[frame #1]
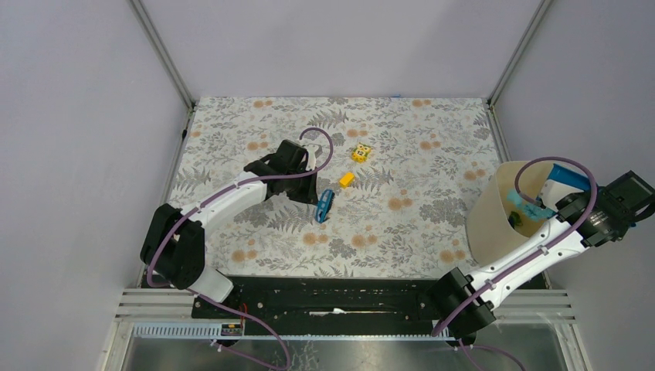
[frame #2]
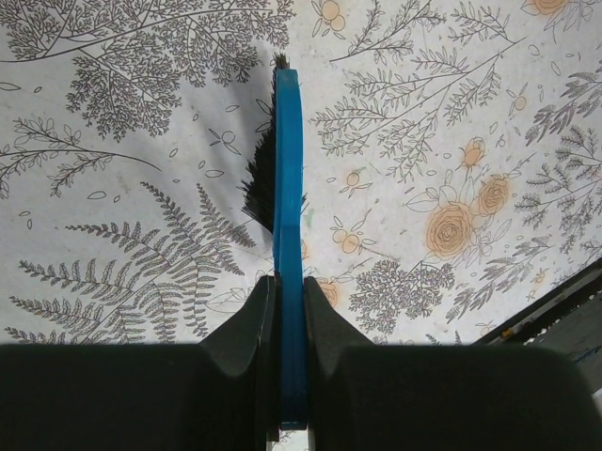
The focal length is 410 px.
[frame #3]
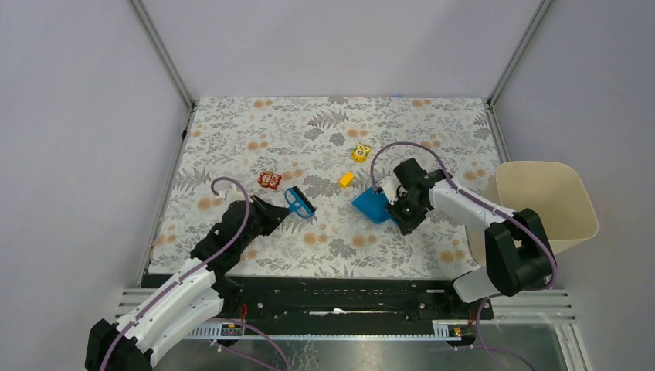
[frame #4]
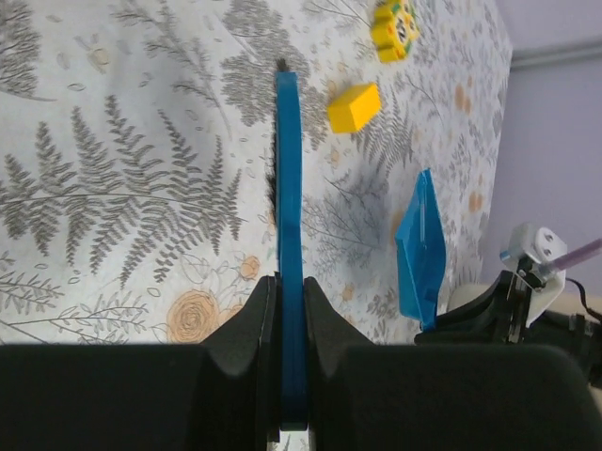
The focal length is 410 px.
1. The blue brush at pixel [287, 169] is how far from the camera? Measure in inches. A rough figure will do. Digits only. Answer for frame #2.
6
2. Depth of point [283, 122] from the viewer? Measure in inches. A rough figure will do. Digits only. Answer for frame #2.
6
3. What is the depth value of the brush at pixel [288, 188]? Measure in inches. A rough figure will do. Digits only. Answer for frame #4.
6
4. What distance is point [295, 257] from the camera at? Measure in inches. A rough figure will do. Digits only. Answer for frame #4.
6
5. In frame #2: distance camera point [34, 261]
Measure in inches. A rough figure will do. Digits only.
8
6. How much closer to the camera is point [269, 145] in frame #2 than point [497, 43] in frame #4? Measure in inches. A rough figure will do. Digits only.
20
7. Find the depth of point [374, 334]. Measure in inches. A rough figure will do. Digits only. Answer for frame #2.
11
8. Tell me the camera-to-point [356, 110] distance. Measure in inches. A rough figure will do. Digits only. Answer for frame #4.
14
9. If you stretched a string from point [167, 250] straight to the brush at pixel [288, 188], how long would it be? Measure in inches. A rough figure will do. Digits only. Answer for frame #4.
5
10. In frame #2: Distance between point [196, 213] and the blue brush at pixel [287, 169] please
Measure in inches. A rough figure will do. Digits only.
4
